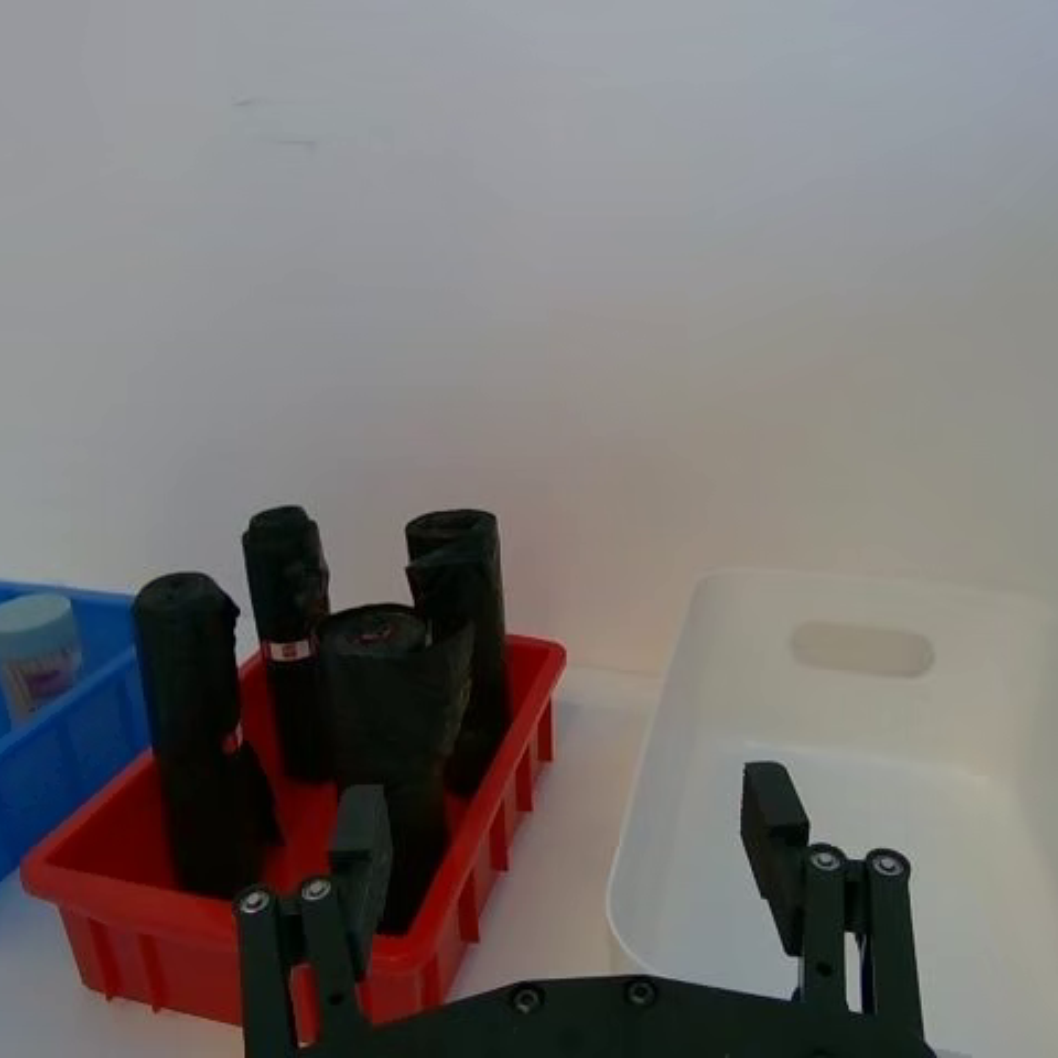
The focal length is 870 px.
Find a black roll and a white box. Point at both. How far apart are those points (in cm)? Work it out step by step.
Black roll: pixel (219, 805), depth ≈ 39.5 cm
White box: pixel (942, 726), depth ≈ 49.2 cm
Gap across the image ≈ 37.5 cm
Depth gap = 49.2 - 39.5 = 9.7 cm
Straight-line distance = √(gap across the image² + depth gap²) = √(37.5² + 9.7²) = 38.7 cm
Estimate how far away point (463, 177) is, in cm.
52.4
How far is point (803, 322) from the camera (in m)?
0.498
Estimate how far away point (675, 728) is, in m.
0.432
